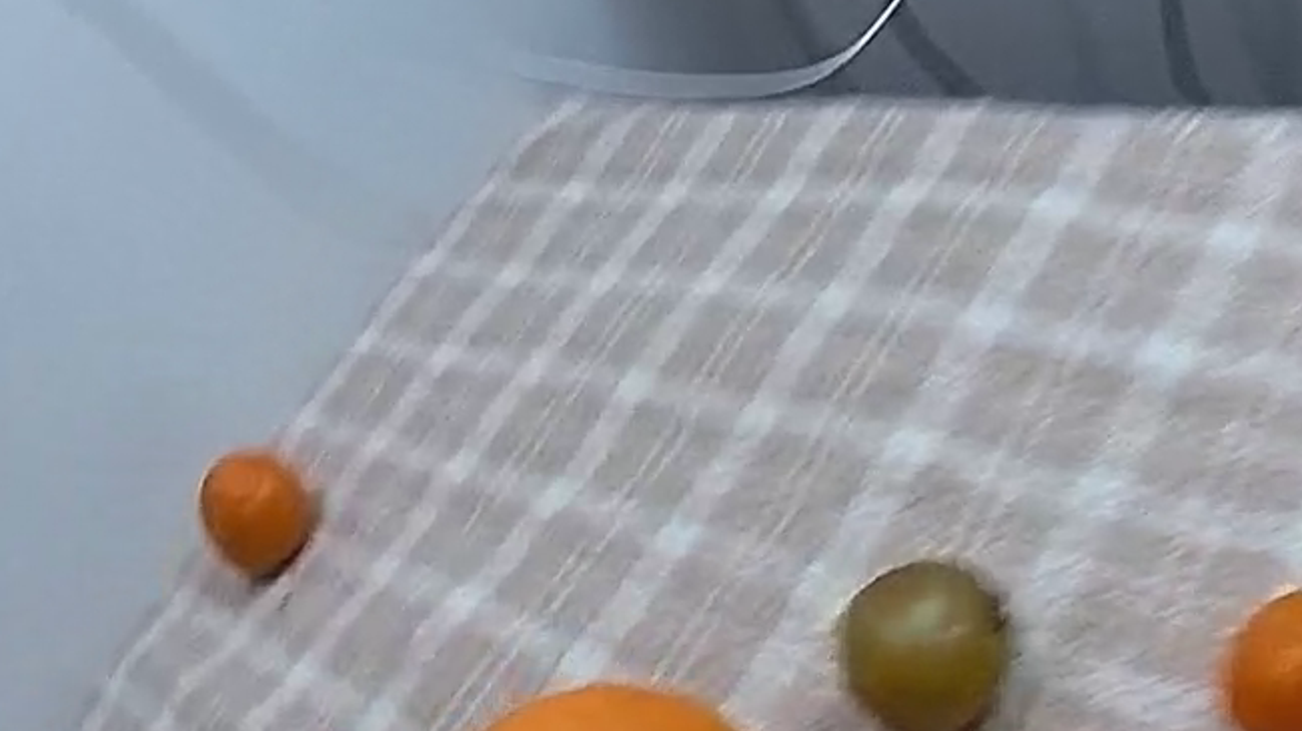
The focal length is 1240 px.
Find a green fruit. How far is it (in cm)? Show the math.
Location: (930, 635)
Edges: (857, 592), (992, 700)
Span in pixels = √((992 - 857)² + (700 - 592)²) = 173 px
Physical span ≈ 3.1 cm
Depth = focal length · physical span / span in pixels = 1240 · 3.1 / 173 = 22.2 cm
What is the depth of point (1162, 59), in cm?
48.0
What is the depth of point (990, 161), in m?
0.32
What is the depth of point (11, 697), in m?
0.38
